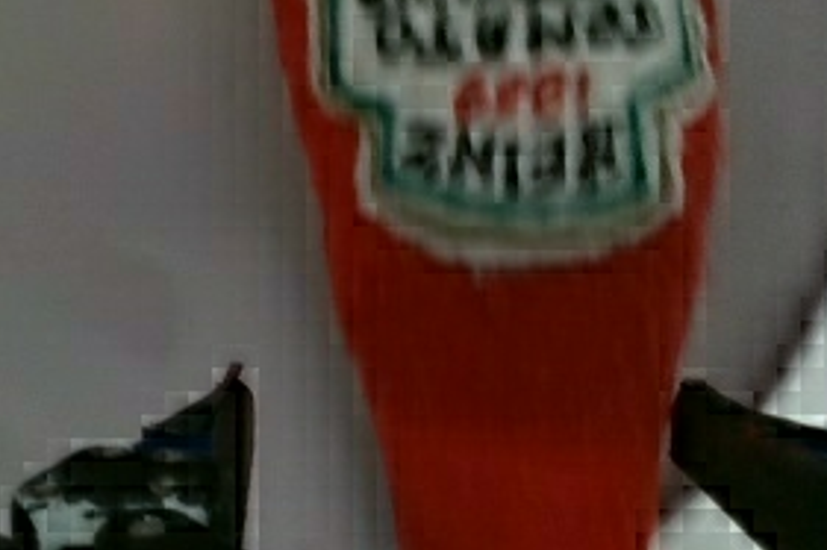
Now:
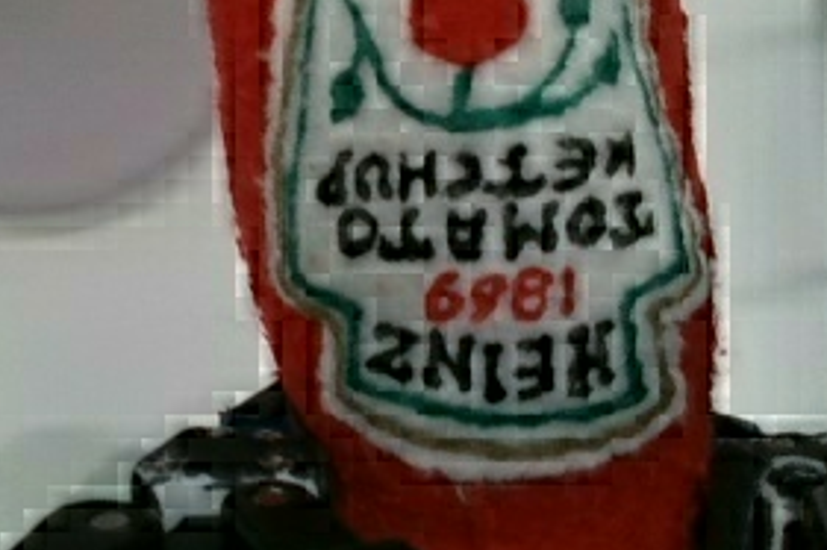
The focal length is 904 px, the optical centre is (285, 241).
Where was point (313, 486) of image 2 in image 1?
on the gripper
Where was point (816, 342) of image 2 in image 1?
out of view
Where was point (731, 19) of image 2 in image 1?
out of view
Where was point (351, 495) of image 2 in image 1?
moved
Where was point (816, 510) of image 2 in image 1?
on the gripper
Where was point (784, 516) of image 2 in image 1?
on the gripper
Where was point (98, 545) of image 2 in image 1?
on the gripper
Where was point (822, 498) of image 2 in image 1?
on the gripper
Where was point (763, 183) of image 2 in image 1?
out of view
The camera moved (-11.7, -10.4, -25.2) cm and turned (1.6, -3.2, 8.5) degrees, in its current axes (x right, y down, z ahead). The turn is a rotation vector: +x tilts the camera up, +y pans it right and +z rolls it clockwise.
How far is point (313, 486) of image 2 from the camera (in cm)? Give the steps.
In image 1: it moves with the camera, so can't triangulate
Estimated depth ≈ 11.3 cm
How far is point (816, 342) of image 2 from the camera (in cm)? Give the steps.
In image 1: out of view, so can't triangulate
Estimated depth ≈ 42.6 cm
